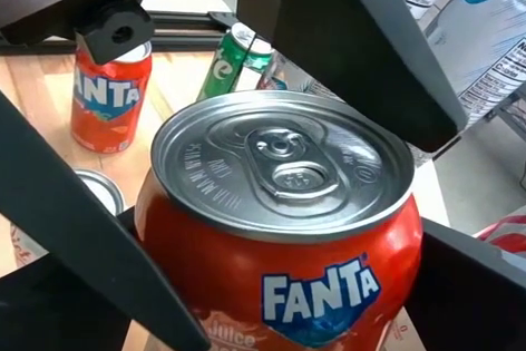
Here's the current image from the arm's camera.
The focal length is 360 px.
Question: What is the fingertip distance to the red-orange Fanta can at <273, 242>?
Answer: 4.4 cm.

